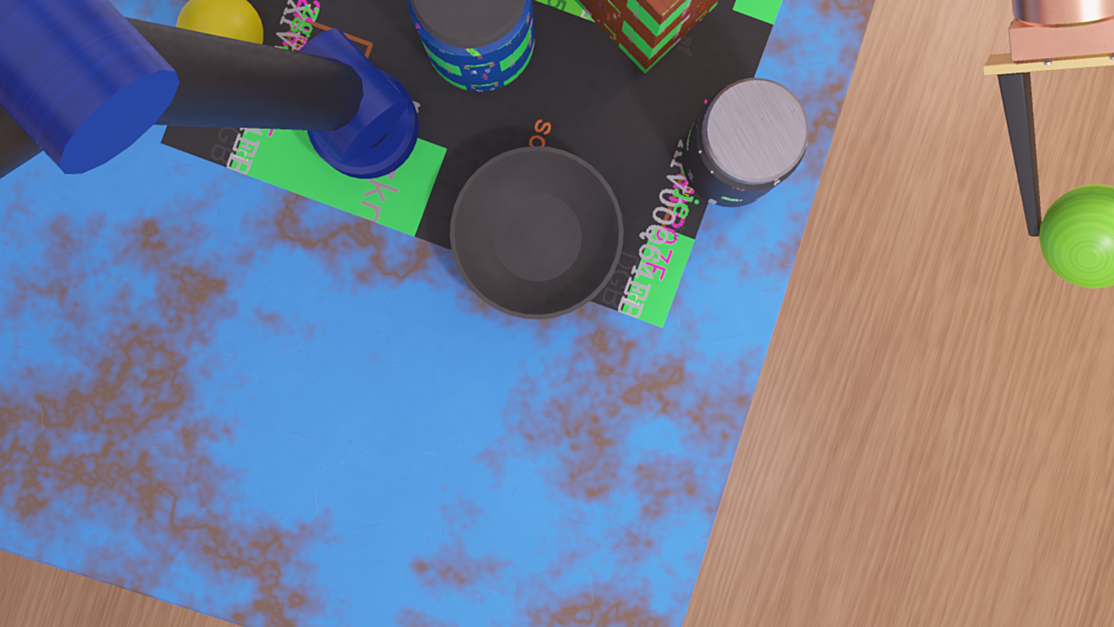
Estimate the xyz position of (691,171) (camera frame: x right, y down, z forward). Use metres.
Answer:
(0.088, -0.093, 0.896)

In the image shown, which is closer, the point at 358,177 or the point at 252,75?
the point at 252,75

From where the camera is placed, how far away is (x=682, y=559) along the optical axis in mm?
934

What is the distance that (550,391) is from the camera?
3.074ft

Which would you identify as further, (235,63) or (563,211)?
(563,211)

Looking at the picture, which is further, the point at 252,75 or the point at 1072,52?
the point at 1072,52

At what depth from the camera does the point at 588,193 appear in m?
0.922

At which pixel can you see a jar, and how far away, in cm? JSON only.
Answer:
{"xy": [745, 142], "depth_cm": 81.5}

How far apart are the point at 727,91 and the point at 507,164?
0.169 m

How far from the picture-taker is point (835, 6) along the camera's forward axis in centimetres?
94.4

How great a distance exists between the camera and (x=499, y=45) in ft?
2.699

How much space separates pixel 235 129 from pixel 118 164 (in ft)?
0.276

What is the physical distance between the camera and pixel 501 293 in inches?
36.17

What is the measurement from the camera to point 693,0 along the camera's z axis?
2.715 feet

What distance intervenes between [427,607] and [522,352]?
0.186 m

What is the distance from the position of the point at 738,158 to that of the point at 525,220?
180mm

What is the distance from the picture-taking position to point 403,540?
93.4 cm

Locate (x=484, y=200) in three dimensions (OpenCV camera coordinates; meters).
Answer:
(-0.049, -0.077, 0.924)
